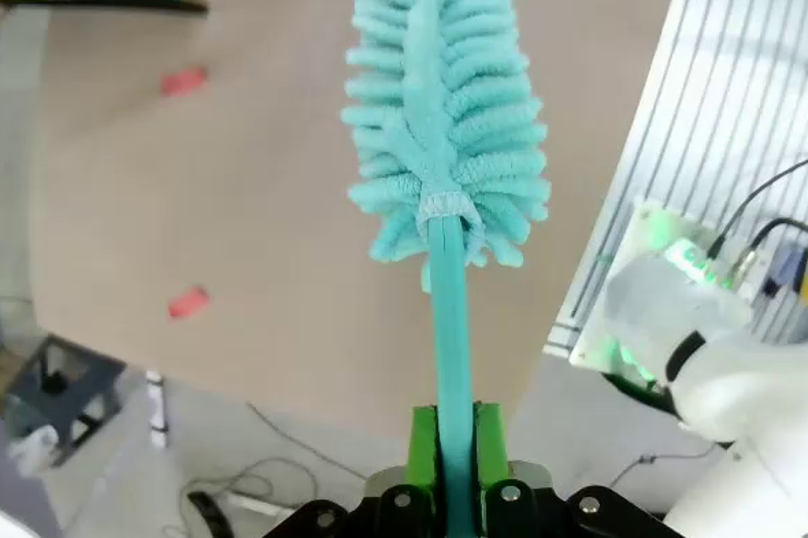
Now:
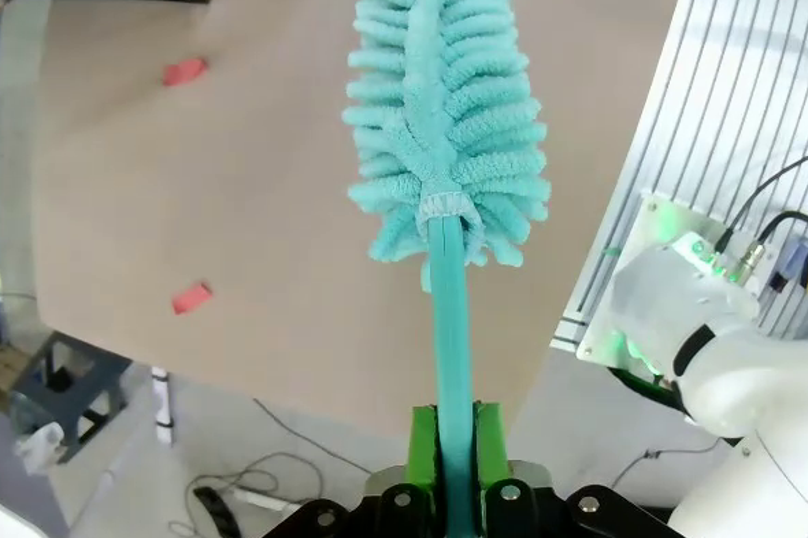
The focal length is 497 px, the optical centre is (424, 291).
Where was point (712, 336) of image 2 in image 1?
[703, 341]
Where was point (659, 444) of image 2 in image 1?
[654, 449]
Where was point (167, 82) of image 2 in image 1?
[166, 91]
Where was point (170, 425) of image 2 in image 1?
[164, 429]
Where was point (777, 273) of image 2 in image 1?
[769, 279]
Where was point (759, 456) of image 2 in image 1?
[750, 460]
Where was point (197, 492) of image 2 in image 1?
[192, 496]
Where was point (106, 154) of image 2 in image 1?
[104, 159]
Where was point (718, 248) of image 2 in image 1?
[710, 255]
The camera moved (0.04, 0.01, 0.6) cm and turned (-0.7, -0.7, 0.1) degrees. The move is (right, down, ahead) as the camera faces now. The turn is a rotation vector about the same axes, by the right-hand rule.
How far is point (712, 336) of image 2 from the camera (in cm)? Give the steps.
Same point in image 1: (703, 341)
Lens distortion: too large to triangulate
Estimated depth ≈ 41.2 cm
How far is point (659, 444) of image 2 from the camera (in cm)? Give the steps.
Same point in image 1: (654, 449)
Lens distortion: too large to triangulate
Estimated depth ≈ 166.8 cm
